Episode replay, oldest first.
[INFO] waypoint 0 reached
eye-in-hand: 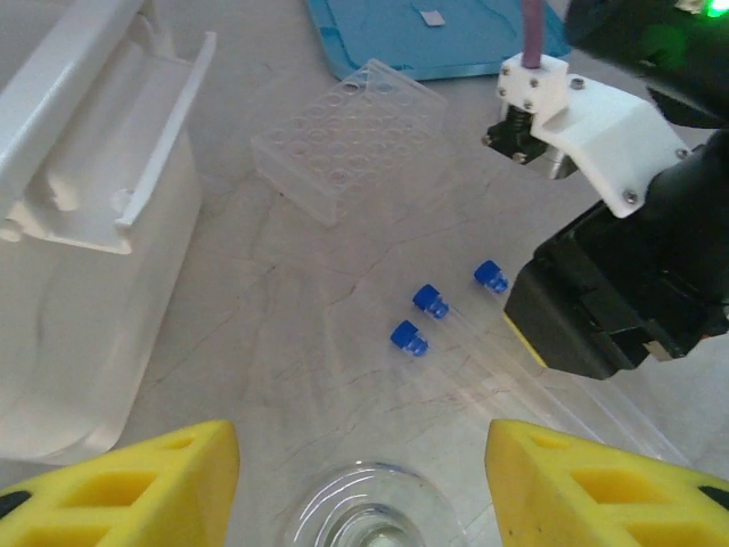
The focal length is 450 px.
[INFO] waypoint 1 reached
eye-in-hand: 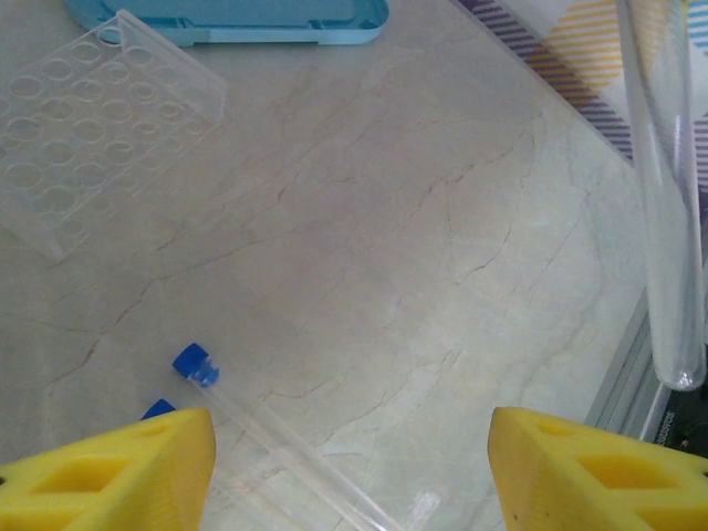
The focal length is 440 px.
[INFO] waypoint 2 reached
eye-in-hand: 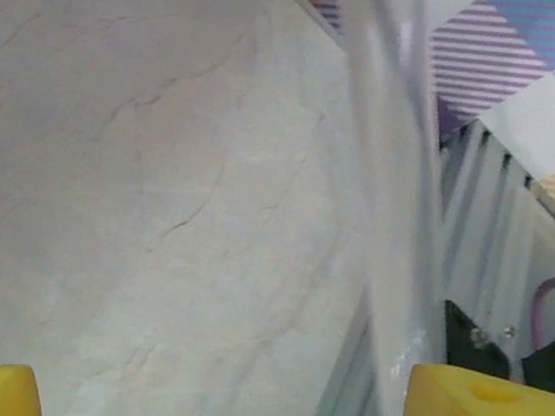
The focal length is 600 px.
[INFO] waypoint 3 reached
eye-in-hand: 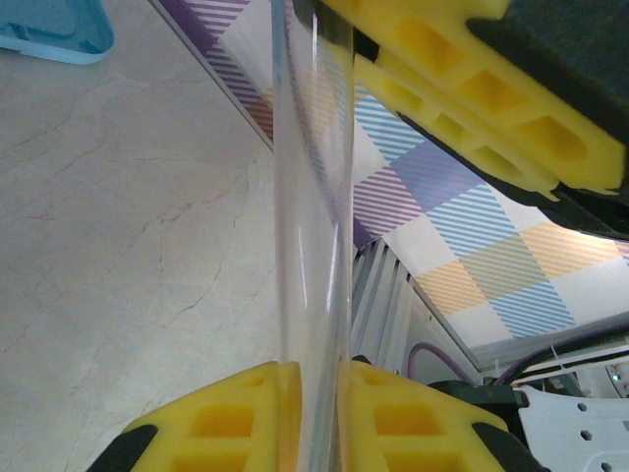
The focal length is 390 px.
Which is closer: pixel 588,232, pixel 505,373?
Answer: pixel 588,232
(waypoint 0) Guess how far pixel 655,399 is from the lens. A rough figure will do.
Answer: 0.26 m
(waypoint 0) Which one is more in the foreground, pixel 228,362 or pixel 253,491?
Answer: pixel 253,491
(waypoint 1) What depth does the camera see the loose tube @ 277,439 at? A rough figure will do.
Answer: 0.22 m
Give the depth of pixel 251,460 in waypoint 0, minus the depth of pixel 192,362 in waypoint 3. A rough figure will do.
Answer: -0.04 m
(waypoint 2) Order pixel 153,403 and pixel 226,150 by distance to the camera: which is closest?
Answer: pixel 153,403
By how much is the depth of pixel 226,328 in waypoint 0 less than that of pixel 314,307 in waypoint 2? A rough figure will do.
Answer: 0.08 m
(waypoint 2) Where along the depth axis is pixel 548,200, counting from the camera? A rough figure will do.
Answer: 0.58 m
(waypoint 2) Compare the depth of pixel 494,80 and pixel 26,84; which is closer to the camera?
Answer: pixel 26,84
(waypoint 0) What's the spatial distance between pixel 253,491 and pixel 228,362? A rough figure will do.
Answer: 0.07 m
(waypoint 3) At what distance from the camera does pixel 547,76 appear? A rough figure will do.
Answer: 0.04 m
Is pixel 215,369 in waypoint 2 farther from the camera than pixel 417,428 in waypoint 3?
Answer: yes
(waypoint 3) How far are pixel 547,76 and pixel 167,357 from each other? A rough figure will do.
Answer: 0.27 m
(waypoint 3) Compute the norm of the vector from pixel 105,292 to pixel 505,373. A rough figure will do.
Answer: 0.59 m
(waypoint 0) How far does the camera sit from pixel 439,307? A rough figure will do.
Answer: 0.28 m
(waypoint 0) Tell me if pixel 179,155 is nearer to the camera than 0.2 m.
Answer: no
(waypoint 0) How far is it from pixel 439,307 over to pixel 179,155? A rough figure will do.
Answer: 0.18 m
